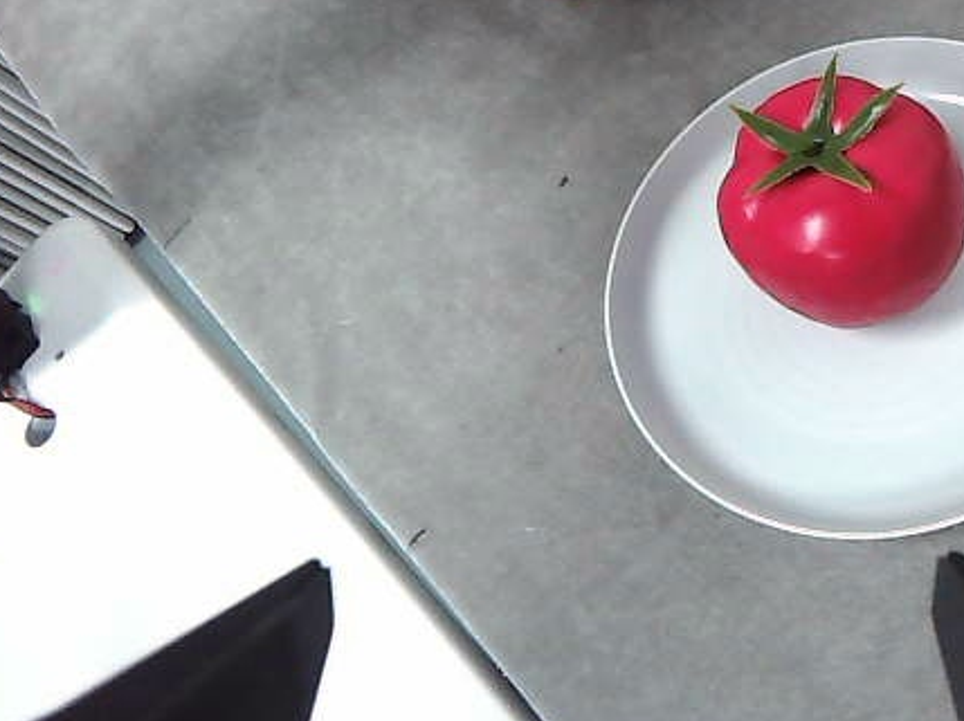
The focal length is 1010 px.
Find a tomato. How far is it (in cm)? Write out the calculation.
Position in the image: (843, 214)
Edges: (783, 91), (904, 312)
Size in the image = sqrt((904 - 783)**2 + (312 - 91)**2) = 252 px
Physical size ~ 8.2 cm
Distance from the camera = focal length * physical size / size in the image = 1010 * 8.2 / 252 = 32.9 cm
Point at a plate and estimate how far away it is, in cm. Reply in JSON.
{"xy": [908, 425], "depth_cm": 33.7}
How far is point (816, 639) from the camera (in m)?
0.326
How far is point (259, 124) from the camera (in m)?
0.513
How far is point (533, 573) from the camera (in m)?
0.370
